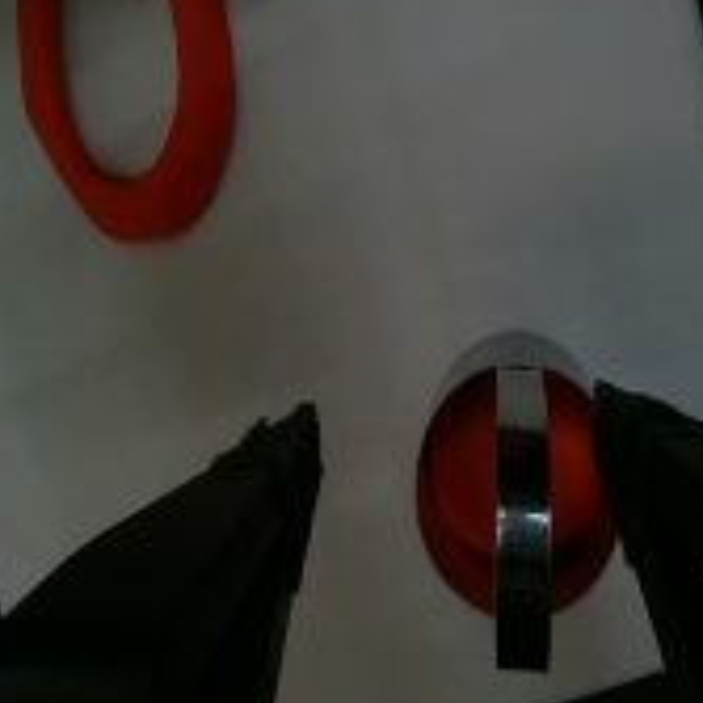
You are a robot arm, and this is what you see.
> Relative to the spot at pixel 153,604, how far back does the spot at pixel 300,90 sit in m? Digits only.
0.115
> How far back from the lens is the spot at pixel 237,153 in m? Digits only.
0.201
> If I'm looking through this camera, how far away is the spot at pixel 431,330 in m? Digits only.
0.193
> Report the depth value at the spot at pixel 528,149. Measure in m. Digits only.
0.181
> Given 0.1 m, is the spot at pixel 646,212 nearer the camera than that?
Nope.
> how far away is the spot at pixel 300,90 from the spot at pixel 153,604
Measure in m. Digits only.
0.140
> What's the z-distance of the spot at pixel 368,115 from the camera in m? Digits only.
0.191
